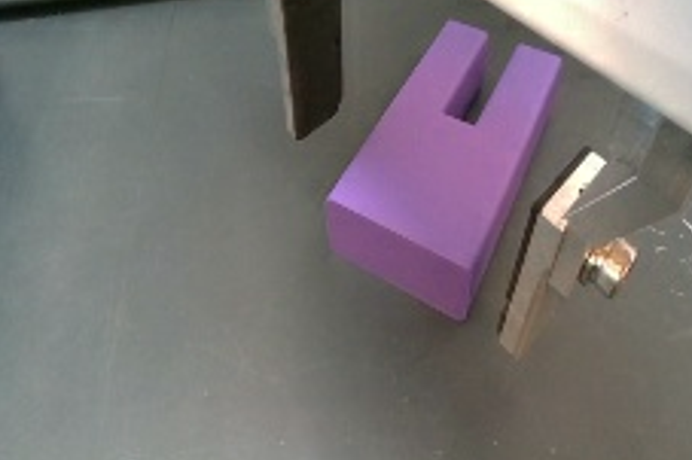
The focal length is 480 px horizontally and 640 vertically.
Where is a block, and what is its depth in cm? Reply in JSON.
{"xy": [422, 208], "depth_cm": 15.4}
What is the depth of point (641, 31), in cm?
6.4
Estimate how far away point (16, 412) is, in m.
0.145
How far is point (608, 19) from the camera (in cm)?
6.6
